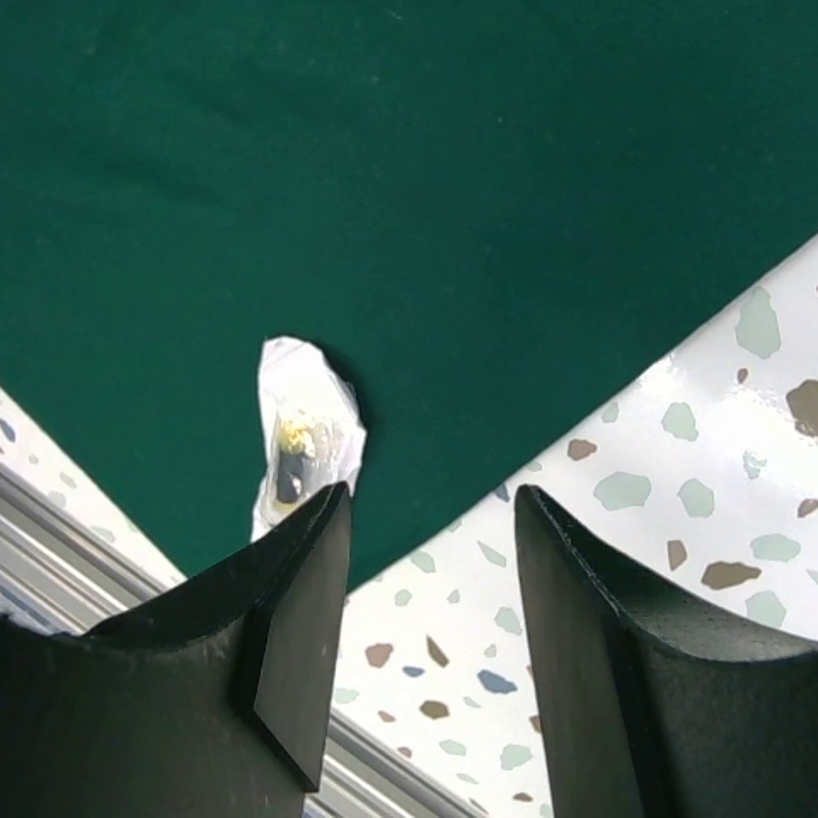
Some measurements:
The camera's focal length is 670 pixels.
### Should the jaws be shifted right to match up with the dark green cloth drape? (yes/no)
Yes

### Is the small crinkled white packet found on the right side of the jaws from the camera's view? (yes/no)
No

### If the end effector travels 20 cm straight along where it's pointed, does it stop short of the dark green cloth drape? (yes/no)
No

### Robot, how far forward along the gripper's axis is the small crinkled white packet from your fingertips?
About 9.2 cm

